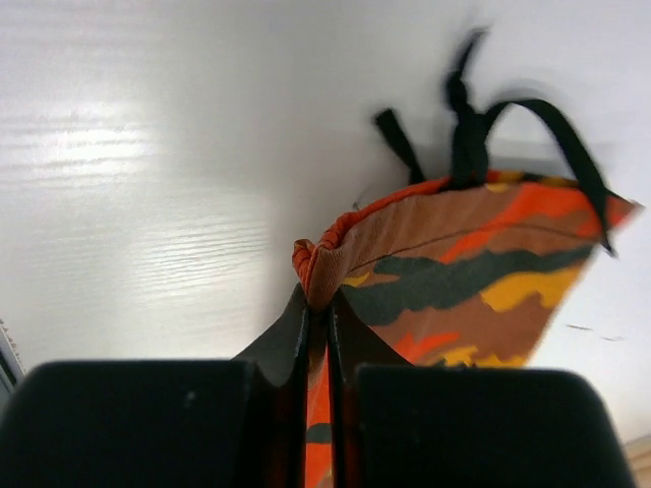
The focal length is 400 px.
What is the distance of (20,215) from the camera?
154 millimetres

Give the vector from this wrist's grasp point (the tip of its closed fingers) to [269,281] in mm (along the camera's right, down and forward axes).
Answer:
(-23, -2, 46)

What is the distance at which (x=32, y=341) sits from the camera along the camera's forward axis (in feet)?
0.594

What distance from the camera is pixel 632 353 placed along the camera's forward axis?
315 millimetres

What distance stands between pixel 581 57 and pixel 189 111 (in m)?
0.171

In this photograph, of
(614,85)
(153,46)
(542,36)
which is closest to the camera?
(153,46)

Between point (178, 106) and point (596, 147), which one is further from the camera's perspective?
point (596, 147)

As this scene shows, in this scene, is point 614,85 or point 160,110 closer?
point 160,110

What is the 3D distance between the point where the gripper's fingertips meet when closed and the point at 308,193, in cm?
5.1

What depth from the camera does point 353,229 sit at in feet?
0.527

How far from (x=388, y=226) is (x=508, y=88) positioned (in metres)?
0.080

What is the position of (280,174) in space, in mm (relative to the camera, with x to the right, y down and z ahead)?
(-18, -31, 170)

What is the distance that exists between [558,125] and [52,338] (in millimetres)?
249

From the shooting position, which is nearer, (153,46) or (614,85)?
(153,46)

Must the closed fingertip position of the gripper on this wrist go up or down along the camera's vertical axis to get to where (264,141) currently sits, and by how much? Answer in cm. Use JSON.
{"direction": "up", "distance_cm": 6.1}

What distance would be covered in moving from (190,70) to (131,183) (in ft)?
0.162

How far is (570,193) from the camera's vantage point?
187 millimetres

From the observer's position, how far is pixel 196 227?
0.173 meters

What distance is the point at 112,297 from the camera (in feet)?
0.589

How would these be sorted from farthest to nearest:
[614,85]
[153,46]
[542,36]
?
1. [614,85]
2. [542,36]
3. [153,46]

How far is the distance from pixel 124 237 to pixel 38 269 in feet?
0.124

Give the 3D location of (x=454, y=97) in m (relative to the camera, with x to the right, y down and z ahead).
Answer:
(0.056, -0.064, 0.168)

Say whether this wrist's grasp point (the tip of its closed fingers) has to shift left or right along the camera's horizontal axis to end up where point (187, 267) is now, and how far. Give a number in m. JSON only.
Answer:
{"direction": "left", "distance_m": 0.058}

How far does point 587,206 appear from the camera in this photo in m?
0.193

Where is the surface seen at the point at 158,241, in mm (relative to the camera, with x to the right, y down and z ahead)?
(-70, -3, 172)

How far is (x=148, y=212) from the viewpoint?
0.164m

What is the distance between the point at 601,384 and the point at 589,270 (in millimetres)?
140
